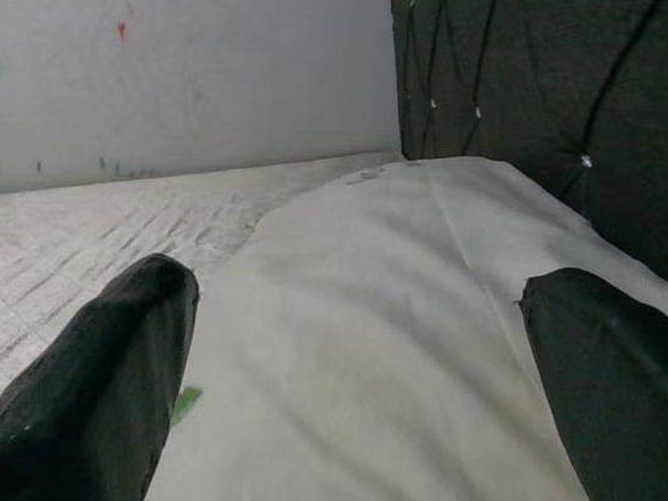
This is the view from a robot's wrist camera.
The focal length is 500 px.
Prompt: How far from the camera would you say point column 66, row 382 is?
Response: Roughly 0.059 meters

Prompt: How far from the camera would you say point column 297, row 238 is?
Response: Roughly 0.347 meters

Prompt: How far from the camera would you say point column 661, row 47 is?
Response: Roughly 0.304 meters

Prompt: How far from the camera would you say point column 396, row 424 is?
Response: Roughly 0.177 meters

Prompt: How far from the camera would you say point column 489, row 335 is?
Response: Roughly 0.200 meters

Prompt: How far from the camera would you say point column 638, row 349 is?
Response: Roughly 0.071 meters

